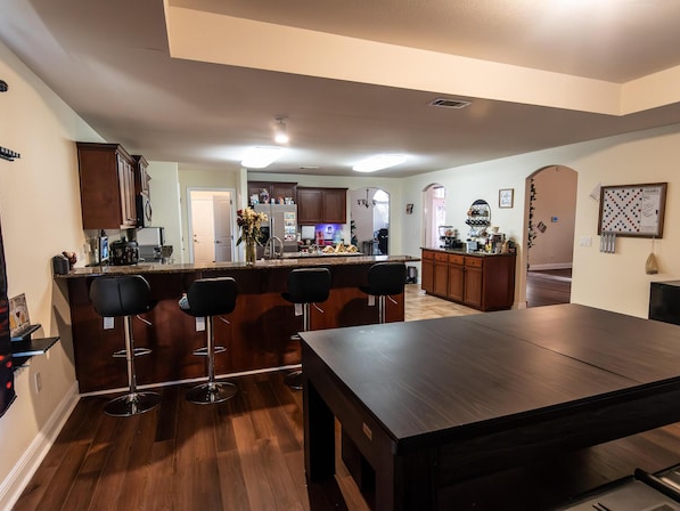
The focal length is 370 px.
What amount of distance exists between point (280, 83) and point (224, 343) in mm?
2311

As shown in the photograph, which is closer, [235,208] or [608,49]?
[608,49]

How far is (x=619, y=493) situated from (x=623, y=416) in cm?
26

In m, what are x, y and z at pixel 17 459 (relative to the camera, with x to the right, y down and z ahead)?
(-1.78, 1.12, 2.01)

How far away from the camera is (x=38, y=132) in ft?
8.06

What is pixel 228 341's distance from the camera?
137 inches

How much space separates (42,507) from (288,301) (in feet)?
6.74

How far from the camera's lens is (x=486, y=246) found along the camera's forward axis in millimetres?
6078

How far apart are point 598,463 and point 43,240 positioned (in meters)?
3.74

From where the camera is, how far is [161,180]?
6.23 meters

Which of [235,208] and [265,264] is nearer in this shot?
[265,264]

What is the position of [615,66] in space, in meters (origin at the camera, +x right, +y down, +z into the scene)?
(2.25, -1.54, 3.05)

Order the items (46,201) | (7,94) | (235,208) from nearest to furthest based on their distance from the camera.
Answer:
(7,94) → (46,201) → (235,208)

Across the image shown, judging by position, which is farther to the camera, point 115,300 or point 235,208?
point 235,208

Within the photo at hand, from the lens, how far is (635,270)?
14.4 feet

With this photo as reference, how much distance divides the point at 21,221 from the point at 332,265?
2.43 metres

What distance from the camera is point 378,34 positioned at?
2453mm

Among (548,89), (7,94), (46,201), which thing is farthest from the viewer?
(548,89)

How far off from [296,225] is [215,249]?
2.21 m

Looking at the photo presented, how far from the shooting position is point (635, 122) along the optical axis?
3816 mm

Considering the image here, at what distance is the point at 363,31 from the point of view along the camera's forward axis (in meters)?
2.42

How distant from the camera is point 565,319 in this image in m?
2.23

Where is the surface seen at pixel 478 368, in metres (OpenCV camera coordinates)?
(0.56, 0.46, 1.50)
